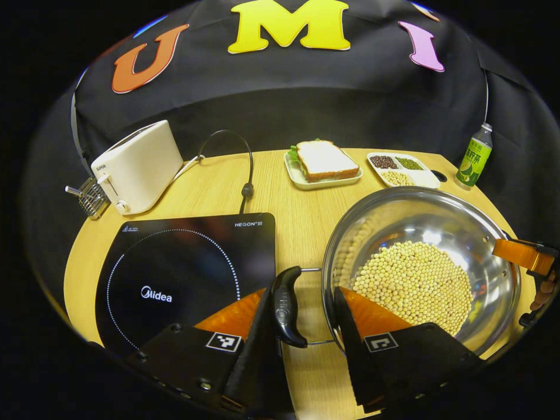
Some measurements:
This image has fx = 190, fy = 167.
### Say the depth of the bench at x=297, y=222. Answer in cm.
Looking through the camera, the bench at x=297, y=222 is about 25.8 cm away.

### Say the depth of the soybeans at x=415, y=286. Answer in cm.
Looking through the camera, the soybeans at x=415, y=286 is about 15.6 cm away.

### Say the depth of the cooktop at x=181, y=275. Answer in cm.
Looking through the camera, the cooktop at x=181, y=275 is about 16.1 cm away.

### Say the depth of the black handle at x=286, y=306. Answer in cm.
Looking through the camera, the black handle at x=286, y=306 is about 11.1 cm away.

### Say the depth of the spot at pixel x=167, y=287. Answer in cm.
Looking through the camera, the spot at pixel x=167, y=287 is about 14.9 cm away.

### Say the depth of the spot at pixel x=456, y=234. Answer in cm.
Looking through the camera, the spot at pixel x=456, y=234 is about 16.7 cm away.

